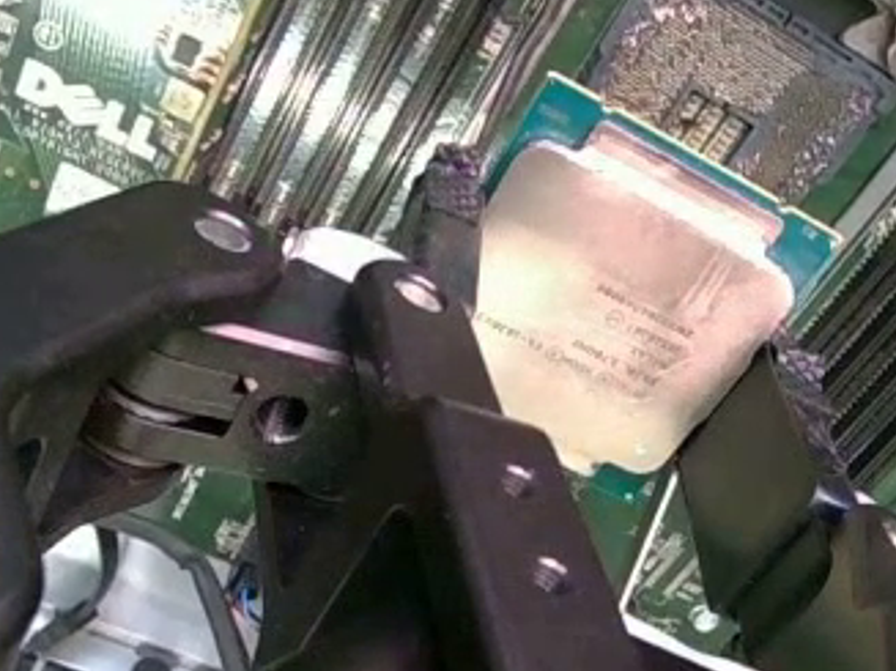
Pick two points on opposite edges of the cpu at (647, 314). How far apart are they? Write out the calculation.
Physical size ≈ 4.2 cm
Edge pixels: (483, 207), (738, 373)
Size in the image = √((738 − 483)² + (373 − 207)²) = 304 px
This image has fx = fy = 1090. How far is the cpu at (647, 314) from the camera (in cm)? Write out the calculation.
Distance from the camera = focal length × physical size / size in the image = 1090 × 4.2 / 304 = 15.1 cm
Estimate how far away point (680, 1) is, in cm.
18.5
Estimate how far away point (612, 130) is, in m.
0.137
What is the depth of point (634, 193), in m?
0.136
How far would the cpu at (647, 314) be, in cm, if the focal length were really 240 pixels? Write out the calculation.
Distance from the camera = focal length × physical size / size in the image = 240 × 4.2 / 304 = 3.3 cm
